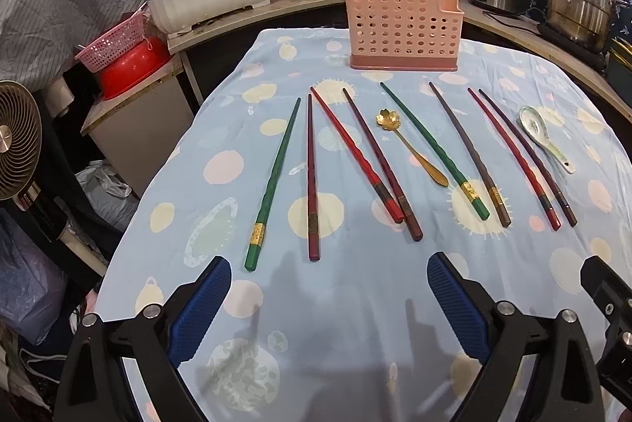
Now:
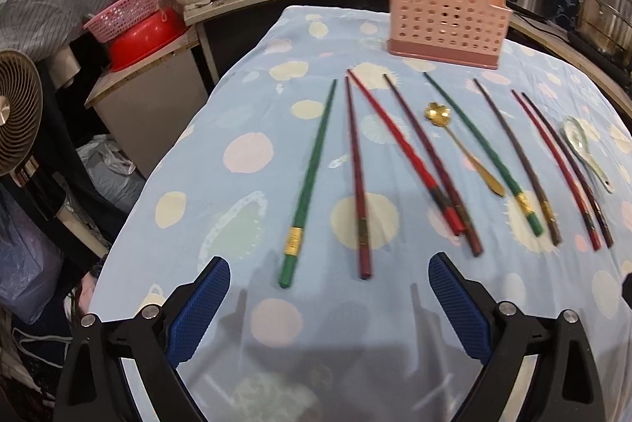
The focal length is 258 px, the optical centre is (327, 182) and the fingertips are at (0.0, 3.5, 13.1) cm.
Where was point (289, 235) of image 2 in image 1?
[253, 230]
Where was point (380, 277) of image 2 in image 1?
[327, 259]
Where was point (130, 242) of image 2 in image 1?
[128, 250]
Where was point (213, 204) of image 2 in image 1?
[196, 210]
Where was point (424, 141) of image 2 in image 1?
[373, 145]
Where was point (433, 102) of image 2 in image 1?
[384, 109]
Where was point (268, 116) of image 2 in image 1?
[240, 135]
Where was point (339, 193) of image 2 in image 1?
[296, 194]
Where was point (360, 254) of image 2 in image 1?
[309, 242]
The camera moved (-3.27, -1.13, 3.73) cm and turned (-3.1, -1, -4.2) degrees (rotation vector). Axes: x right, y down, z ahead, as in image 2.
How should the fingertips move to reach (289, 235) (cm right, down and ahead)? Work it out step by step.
Match in image 1: (253, 230)
Lens distortion: too large to triangulate
Depth by eye ≈ 16.6 cm
Right of the camera = (x - centre x) × depth / focal length = (289 - 327) × 16.6 / 258 = -2.4 cm
Down from the camera = (y - centre y) × depth / focal length = (235 - 182) × 16.6 / 258 = 3.4 cm
Offset = (right, down, depth) - fingertips = (-2.4, 3.4, 16.6) - (0.0, 3.5, 13.1) = (-2.4, -0.1, 3.5) cm
Would closing now pinch that exact spot? no
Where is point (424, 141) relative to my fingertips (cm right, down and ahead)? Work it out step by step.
Match in image 1: (373, 145)
Lens distortion: too large to triangulate
Depth by eye ≈ 21.7 cm
Right of the camera ≈ 8.7 cm
Down from the camera ≈ -3.6 cm
Offset = (right, down, depth) - fingertips = (8.7, -3.6, 21.7) - (0.0, 3.5, 13.1) = (8.7, -7.1, 8.6) cm
Would closing now pinch that exact spot? no
